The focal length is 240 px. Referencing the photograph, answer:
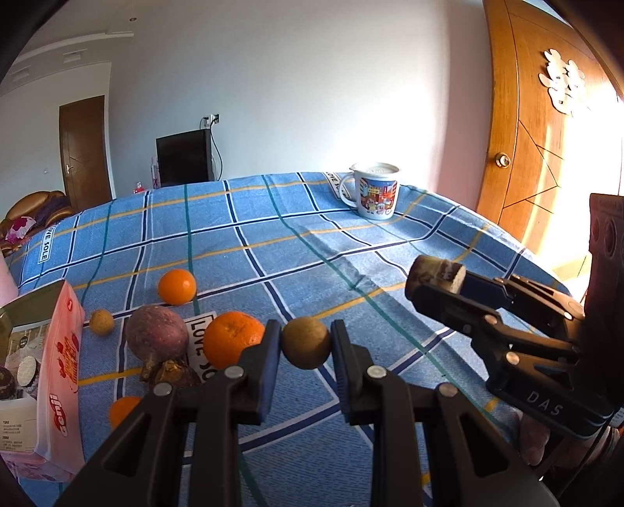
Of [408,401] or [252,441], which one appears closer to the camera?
[408,401]

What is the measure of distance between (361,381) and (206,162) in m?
1.67

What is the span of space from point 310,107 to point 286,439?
1.38 metres

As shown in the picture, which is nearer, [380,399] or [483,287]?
[380,399]

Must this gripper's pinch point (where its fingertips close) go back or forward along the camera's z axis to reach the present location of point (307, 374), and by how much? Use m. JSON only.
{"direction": "forward", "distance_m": 0.029}

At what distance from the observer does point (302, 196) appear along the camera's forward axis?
447 millimetres

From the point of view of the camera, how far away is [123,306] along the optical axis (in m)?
0.20

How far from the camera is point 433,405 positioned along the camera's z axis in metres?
0.06

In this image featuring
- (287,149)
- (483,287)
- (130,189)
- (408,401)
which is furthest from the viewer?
(130,189)

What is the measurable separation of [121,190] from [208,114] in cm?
264.8

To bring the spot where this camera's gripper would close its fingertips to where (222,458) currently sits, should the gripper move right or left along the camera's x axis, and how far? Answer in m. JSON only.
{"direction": "left", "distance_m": 0.020}

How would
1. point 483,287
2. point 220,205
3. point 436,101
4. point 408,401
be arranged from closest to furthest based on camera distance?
1. point 408,401
2. point 483,287
3. point 220,205
4. point 436,101

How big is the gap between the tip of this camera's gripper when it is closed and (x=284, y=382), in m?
0.05

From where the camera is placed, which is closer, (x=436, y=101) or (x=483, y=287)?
(x=483, y=287)

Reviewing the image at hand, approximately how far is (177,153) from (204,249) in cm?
171.2

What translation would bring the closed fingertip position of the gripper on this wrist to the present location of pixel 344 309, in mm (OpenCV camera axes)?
(37, 5, 86)

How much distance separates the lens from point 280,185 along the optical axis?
1.460 feet

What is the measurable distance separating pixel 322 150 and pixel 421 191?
0.89 metres

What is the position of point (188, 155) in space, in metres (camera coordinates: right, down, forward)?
(-0.847, -0.813, 1.454)

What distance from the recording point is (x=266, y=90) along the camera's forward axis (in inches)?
45.15

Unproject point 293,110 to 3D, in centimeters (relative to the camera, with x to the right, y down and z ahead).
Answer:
(-6.6, -88.7, 114.7)

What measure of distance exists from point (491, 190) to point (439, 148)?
1.019 ft

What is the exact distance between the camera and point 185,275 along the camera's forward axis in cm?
21.2

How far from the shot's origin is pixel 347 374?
0.255 ft

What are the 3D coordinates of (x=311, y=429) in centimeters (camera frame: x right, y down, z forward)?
(0.4, 10.0, 12.2)

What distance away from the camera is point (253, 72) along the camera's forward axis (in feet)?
3.66

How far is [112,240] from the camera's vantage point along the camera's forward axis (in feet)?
0.97
